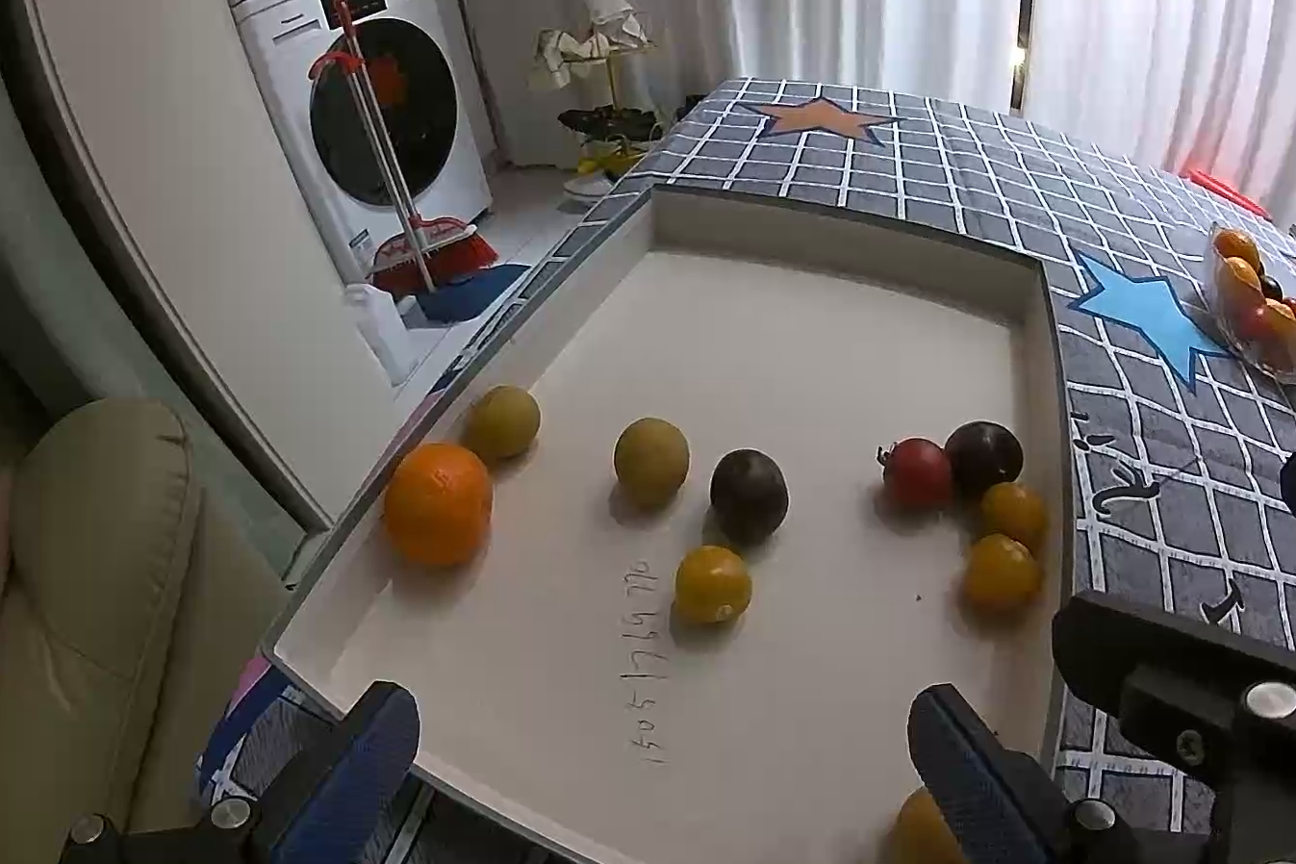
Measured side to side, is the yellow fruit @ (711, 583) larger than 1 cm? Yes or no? yes
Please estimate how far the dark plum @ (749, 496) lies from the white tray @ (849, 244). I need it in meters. About 0.173 m, straight-line.
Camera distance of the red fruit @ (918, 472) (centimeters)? About 17.6 cm from the camera.
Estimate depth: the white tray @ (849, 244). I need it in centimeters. That's 26.6 cm.
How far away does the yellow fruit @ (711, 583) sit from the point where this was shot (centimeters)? It's roughly 16.1 cm from the lens.
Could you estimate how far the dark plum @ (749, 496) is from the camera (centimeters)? That's 17.5 cm.
